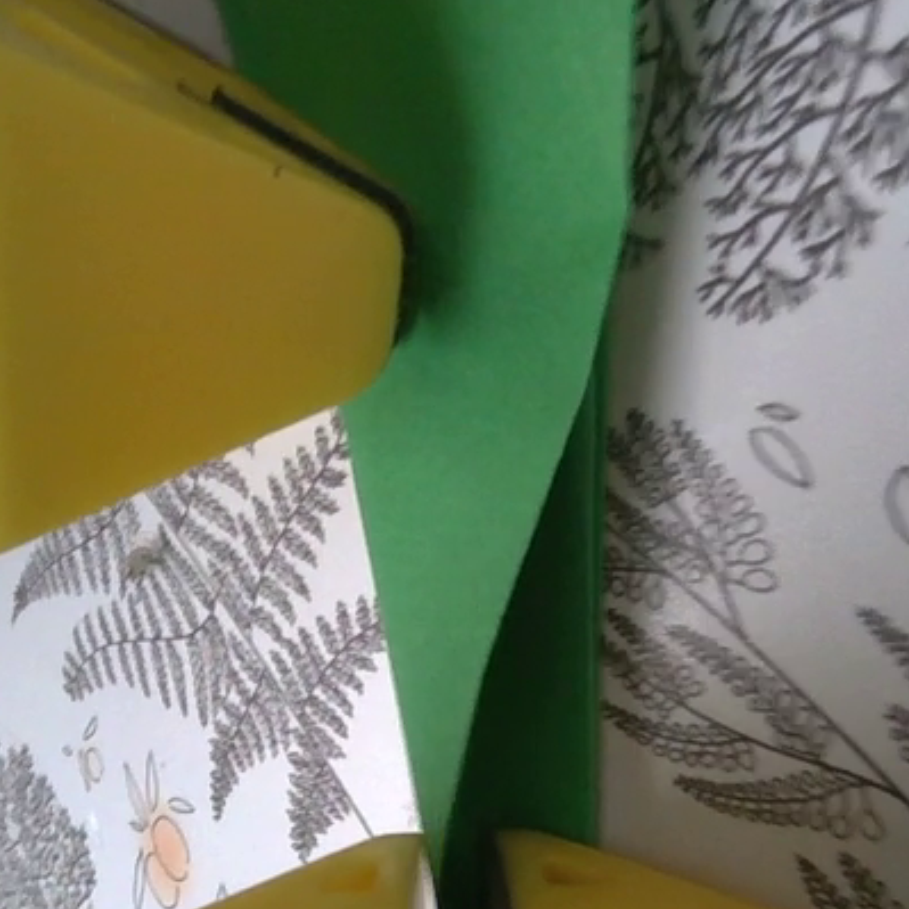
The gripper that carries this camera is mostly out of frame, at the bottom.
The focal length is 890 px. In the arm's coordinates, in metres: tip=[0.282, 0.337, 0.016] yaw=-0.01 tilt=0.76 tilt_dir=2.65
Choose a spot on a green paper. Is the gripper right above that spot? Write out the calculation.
Green paper: at (481, 99)
Where the gripper would land: (462, 871)
Error right in the picture ≈ 0.006 m
Error up in the picture ≈ 0.075 m
Picture right, in the arm's axes = (cos(yaw), sin(yaw)) = (cos(-0.01), sin(-0.01)) = (1.000, -0.010)
Picture up, in the arm's axes = (-sin(yaw), cos(yaw)) = (0.010, 1.000)
Move = error right × picture right + error up × picture up = 0.006 × (1.000, -0.010) + 0.075 × (0.010, 1.000) = (0.007, 0.075) m
New position = tip + move = (0.282, 0.337) + (0.007, 0.075) = (0.289, 0.412) m
Distance to move = √(0.007² + 0.075²) = 0.075 m
Lined up (within 0.02 m)? 0.075 ≥ 0.02, so no
